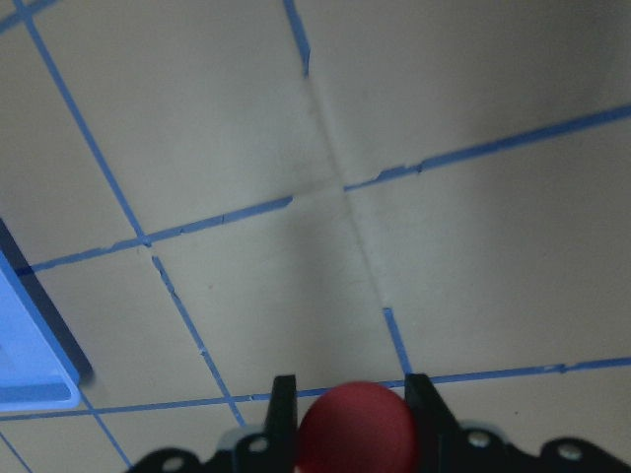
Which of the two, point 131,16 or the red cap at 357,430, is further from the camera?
Point 131,16
